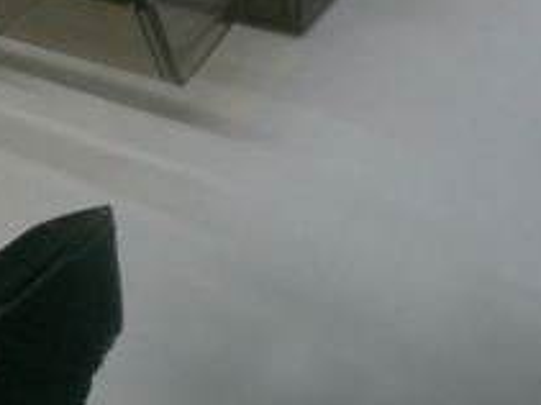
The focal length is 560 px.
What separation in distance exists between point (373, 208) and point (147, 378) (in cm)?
8.3

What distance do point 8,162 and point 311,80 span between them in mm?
116

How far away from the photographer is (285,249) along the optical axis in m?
0.17

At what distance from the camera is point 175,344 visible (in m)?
0.15

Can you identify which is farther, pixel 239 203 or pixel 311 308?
pixel 239 203

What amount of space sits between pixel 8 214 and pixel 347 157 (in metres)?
0.11

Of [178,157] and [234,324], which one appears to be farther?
[178,157]

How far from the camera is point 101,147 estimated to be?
0.21m

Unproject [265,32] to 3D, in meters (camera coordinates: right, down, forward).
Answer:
(-0.002, -0.076, 0.248)

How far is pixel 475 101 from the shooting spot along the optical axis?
0.21 metres

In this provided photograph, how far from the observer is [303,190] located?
0.609 feet

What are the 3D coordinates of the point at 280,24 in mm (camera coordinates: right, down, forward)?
(5, -78, 243)

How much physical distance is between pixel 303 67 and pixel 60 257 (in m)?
0.17

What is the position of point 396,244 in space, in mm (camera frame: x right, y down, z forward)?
(39, 13, 167)

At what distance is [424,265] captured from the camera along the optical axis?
162 millimetres

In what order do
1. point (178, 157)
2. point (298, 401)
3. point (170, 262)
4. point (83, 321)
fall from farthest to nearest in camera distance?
point (178, 157) > point (170, 262) > point (298, 401) > point (83, 321)

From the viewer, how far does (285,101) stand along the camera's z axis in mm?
216

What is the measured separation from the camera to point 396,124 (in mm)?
202

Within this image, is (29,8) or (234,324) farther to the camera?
(29,8)

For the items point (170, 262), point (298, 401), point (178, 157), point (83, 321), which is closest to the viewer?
point (83, 321)

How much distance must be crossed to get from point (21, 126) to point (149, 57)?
0.07 metres

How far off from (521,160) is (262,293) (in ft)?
0.33

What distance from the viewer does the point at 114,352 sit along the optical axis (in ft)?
0.51
